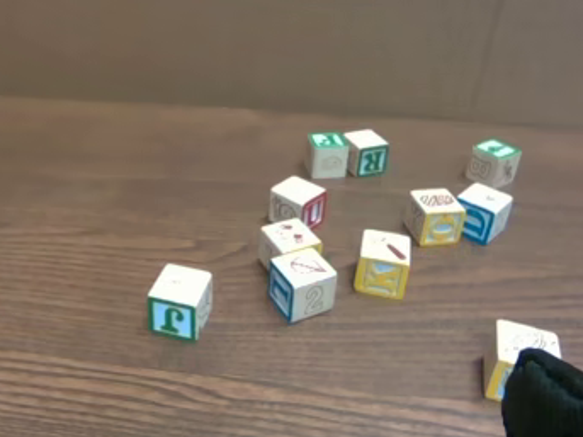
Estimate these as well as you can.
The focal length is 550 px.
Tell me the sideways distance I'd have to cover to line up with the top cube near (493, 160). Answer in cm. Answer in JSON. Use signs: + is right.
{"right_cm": 23.5}
